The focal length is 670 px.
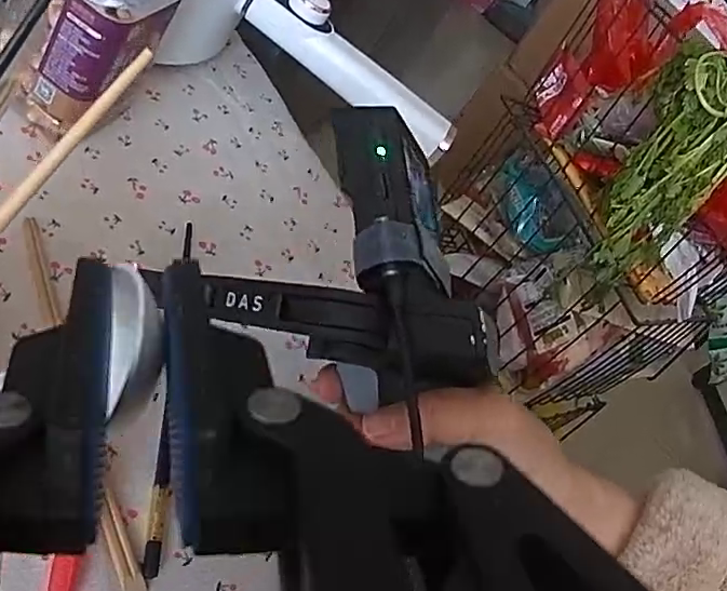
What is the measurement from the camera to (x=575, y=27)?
659 millimetres

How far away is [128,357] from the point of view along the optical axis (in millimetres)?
104

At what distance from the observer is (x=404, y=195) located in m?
0.263

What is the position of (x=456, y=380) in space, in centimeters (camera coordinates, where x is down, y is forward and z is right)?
(3.4, 26.2, 3.8)

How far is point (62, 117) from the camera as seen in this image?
0.399 meters

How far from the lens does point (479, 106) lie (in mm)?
1217

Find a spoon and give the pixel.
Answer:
[135,353]

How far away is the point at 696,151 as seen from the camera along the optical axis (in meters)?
0.483

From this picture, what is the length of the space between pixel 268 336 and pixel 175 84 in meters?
0.247

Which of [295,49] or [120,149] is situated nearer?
[120,149]

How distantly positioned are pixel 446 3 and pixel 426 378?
1.251m

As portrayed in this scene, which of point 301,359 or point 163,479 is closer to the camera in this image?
point 163,479

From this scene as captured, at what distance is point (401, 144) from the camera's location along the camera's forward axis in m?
0.268

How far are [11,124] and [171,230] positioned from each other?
0.135 meters

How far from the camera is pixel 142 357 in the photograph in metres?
0.106

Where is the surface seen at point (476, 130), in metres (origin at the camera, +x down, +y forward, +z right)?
(-0.293, 1.217, 0.221)

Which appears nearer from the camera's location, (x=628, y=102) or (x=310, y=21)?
(x=310, y=21)

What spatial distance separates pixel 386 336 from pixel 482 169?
568 mm
